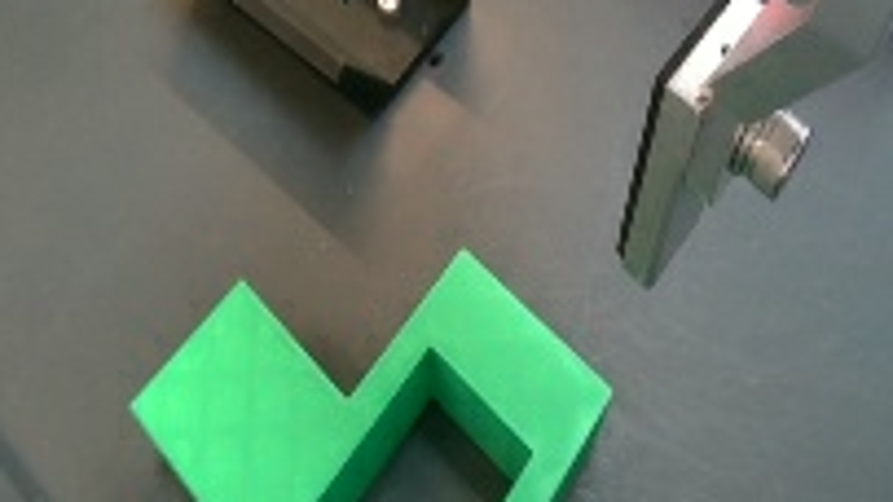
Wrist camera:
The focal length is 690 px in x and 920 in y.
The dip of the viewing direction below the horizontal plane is 58°.
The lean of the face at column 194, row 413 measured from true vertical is 89°.
